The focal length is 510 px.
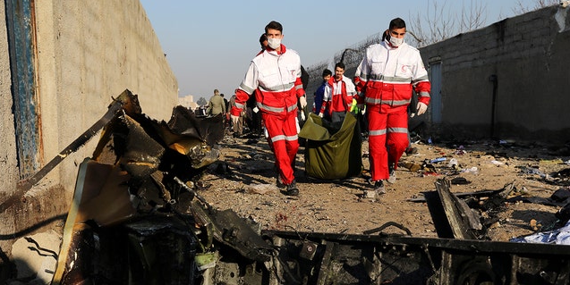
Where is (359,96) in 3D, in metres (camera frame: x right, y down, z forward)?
(0.88, -0.54, 6.08)

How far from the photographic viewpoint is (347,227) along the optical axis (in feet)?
14.3

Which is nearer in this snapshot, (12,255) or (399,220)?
(12,255)

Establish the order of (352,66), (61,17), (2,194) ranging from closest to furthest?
(2,194)
(61,17)
(352,66)

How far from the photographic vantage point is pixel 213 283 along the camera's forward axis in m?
2.64

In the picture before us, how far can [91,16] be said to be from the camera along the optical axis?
17.3 feet

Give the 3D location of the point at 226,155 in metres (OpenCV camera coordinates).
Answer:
(-1.15, 0.27, 10.15)

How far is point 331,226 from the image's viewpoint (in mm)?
4414

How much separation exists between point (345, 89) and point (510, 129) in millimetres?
3684

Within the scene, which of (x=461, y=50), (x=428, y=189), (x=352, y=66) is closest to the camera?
(x=428, y=189)

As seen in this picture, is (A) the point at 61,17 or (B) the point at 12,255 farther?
(A) the point at 61,17

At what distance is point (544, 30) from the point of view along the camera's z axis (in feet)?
30.9

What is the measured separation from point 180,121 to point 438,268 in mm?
1432

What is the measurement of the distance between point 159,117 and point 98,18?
1092cm

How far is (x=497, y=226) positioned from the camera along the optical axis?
424cm

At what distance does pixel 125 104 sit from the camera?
2510 mm

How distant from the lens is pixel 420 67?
5873 mm

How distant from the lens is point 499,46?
11.0 m

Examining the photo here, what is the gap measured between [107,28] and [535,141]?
306 inches

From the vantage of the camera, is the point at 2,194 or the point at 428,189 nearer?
the point at 2,194

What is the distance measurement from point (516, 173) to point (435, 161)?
1.65 metres

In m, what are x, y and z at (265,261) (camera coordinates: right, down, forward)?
(-0.10, 0.62, 2.67)

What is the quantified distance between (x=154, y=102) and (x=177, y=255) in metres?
12.4
